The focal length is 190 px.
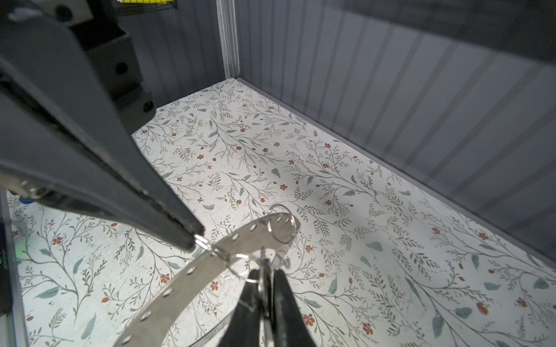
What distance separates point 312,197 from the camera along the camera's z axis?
0.451 meters

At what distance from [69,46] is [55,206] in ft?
0.209

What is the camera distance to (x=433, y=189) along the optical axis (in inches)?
19.36

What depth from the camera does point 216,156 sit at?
0.527 meters

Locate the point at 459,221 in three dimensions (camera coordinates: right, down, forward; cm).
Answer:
(41.5, 10.6, 42.0)

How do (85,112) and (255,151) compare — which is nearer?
(85,112)

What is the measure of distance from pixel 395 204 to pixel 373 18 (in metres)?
0.384

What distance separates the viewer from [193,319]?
0.306m

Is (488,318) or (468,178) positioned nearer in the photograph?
(488,318)

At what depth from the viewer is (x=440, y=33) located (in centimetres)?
35.3

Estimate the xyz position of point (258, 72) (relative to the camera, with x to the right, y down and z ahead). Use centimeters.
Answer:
(-3.6, -35.1, 75.6)

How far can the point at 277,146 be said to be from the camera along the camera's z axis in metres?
0.556

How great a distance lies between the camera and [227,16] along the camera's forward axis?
0.693 meters

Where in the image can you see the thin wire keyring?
[223,255]

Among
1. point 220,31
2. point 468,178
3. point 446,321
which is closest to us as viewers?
point 446,321

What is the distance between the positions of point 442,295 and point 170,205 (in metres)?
0.466

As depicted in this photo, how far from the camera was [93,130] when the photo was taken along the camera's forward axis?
61 mm

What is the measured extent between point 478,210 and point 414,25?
0.408 metres
